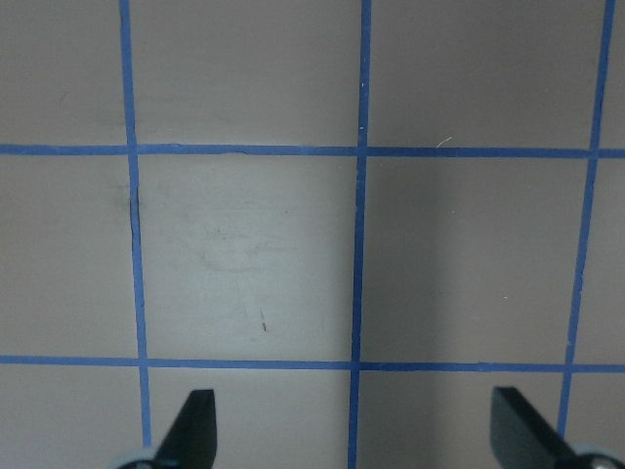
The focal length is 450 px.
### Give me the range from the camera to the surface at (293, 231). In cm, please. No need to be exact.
Roughly 49 cm from the viewpoint.

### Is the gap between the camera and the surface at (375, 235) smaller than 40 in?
yes

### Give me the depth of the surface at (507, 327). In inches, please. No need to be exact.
Approximately 20 in.

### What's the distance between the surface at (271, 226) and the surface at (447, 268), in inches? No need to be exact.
roughly 8 in

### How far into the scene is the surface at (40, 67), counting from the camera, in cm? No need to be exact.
Around 46 cm.

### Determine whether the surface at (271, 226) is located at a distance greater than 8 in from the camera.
yes

